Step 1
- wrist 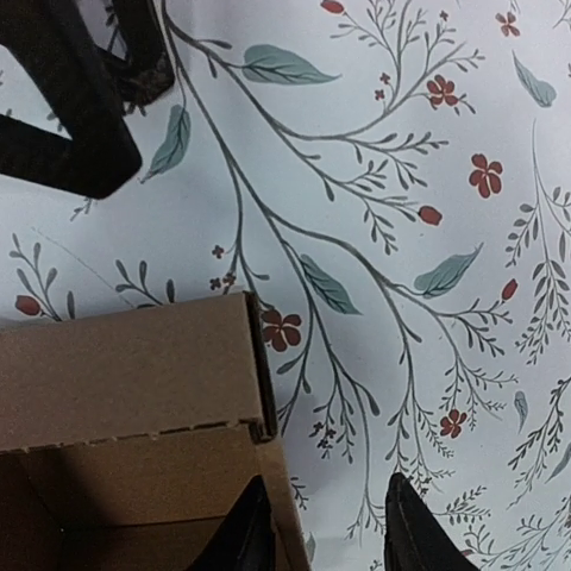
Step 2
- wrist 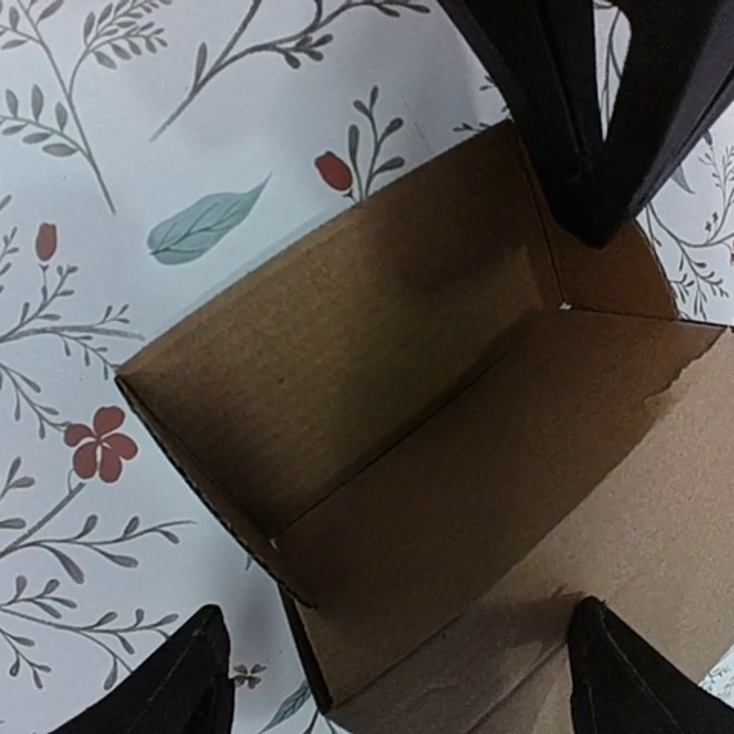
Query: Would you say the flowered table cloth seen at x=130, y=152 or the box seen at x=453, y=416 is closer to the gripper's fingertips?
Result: the box
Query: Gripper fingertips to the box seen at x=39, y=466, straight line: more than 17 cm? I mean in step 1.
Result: no
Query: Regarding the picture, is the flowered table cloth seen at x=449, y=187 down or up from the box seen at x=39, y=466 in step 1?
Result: up
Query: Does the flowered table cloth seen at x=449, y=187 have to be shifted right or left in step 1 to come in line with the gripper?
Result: left
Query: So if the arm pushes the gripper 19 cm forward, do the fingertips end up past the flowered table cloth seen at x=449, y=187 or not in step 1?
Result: yes
